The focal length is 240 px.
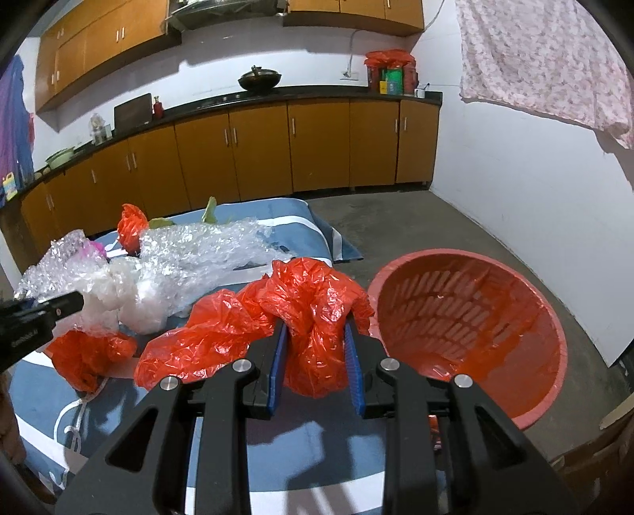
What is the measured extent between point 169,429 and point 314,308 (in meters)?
0.082

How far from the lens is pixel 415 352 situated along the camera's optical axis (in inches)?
16.20

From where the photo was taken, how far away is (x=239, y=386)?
0.213 ft

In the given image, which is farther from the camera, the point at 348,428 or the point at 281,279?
the point at 348,428

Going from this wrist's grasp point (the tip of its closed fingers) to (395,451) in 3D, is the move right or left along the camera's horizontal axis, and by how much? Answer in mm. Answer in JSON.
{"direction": "right", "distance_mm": 18}

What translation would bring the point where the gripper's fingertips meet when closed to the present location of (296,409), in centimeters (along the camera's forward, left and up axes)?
(3.3, 1.7, -8.0)

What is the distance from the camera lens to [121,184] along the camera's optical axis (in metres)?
1.299

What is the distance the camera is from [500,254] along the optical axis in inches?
44.38

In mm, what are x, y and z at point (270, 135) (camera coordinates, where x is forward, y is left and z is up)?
(1409, 295, 781)

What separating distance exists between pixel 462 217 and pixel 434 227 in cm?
33.1

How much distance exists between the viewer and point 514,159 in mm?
946

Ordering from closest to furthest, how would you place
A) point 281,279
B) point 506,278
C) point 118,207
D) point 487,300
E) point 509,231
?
point 281,279
point 506,278
point 487,300
point 509,231
point 118,207

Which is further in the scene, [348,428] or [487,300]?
[487,300]

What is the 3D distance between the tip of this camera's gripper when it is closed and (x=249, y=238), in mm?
184

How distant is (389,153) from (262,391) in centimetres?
183.5

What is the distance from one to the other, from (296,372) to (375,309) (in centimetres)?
15.5

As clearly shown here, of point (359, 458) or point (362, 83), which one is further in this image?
point (362, 83)

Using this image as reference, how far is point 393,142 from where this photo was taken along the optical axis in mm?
1576

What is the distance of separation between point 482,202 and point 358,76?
1.471 metres

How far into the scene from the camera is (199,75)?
1418mm

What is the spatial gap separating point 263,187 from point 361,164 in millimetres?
708

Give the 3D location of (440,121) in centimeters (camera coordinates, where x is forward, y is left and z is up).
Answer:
(149.8, -95.1, 105.3)

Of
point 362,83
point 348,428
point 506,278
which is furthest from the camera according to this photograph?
point 362,83

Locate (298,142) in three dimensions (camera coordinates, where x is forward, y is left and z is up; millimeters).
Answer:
(1471, 121, 754)

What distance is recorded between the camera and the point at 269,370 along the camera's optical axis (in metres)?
0.072

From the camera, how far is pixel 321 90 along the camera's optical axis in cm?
171.1

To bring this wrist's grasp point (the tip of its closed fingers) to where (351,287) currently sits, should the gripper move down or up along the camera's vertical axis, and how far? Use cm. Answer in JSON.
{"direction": "up", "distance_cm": 2.2}
